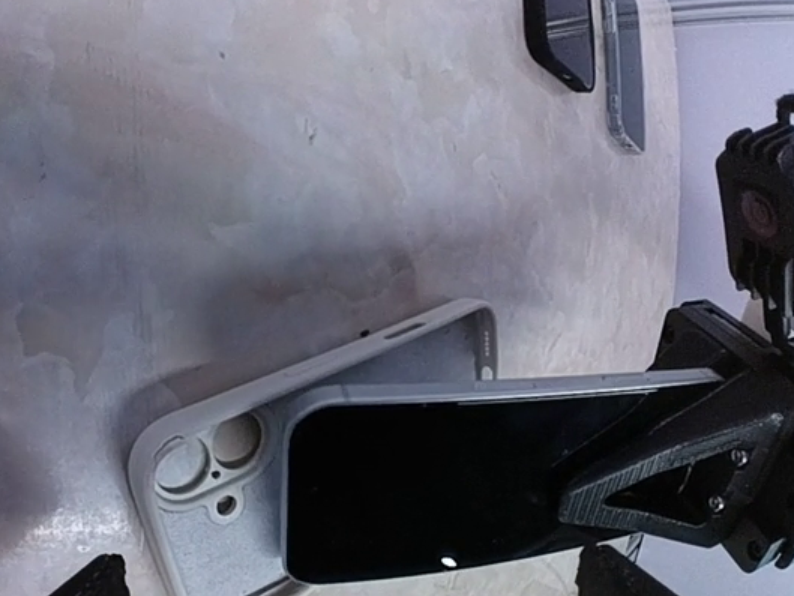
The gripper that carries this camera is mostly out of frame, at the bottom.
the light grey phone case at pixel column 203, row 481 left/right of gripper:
Left.
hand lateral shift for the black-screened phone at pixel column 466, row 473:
3.1 cm right.
